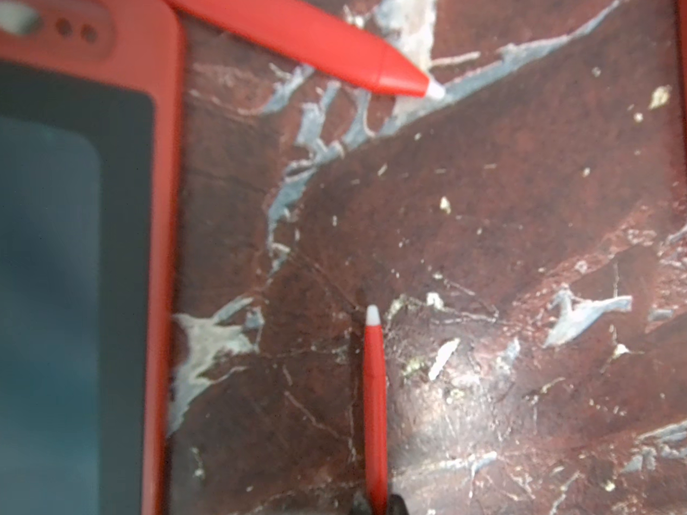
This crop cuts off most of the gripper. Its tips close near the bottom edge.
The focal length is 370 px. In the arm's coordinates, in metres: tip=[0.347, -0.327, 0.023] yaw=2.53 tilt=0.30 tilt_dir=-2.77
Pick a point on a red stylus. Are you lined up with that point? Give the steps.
Red stylus: pixel (245, 7)
Going straight down, the gripper lands at: (376, 509)
Error right in the picture: about -0.025 m
Error up in the picture: about 0.105 m
Picture right, in the arm's axes = (cos(yaw), sin(yaw)) = (cos(2.53), sin(2.53)) = (-0.819, 0.574)
Picture up, in the arm's axes = (-sin(yaw), cos(yaw)) = (-0.574, -0.819)
Move = error right * picture right + error up * picture up = -0.025 * (-0.819, 0.574) + 0.105 * (-0.574, -0.819) = (-0.040, -0.100) m
Goal = tip + move = (0.347, -0.327) + (-0.040, -0.100) = (0.307, -0.427) m
Distance to move = sqrt((-0.040)^2 + (-0.100)^2) = 0.108 m
Lined up (within 0.02 m)? 0.108 >= 0.02, so no
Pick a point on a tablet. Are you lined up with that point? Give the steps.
Tablet: pixel (17, 81)
Going straight down, the gripper lands at: (376, 509)
Error right in the picture: about -0.064 m
Error up in the picture: about 0.092 m
Picture right, in the arm's axes = (cos(yaw), sin(yaw)) = (cos(2.53), sin(2.53)) = (-0.819, 0.574)
Picture up, in the arm's axes = (-sin(yaw), cos(yaw)) = (-0.574, -0.819)
Move = error right * picture right + error up * picture up = -0.064 * (-0.819, 0.574) + 0.092 * (-0.574, -0.819) = (0.000, -0.112) m
Goal = tip + move = (0.347, -0.327) + (0.000, -0.112) = (0.347, -0.439) m
Distance to move = sqrt(0.000^2 + (-0.112)^2) = 0.112 m
Lined up (within 0.02 m)? 0.112 >= 0.02, so no
